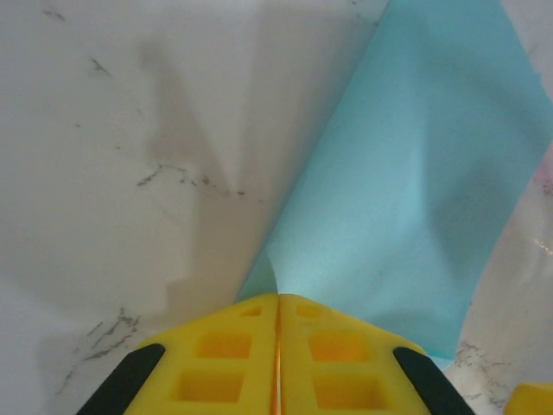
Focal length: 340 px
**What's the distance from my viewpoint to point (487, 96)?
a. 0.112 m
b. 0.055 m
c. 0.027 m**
a

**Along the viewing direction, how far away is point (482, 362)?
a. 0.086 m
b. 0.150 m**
b

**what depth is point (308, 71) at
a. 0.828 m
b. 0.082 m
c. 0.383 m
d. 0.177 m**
b

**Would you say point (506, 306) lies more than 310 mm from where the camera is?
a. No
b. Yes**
a

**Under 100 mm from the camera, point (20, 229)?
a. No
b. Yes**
b

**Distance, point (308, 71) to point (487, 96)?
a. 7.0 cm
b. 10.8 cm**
a

